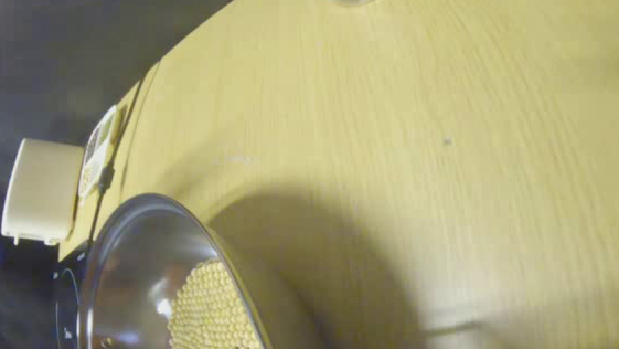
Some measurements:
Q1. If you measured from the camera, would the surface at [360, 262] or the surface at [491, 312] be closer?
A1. surface at [491, 312]

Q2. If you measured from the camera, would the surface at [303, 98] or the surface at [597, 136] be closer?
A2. surface at [597, 136]

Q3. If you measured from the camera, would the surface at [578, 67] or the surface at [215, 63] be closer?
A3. surface at [578, 67]

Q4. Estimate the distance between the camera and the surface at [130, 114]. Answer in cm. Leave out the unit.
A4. 51.4

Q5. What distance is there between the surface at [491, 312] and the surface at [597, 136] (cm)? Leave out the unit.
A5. 10.6

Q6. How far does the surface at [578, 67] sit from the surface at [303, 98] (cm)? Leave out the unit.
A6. 17.6

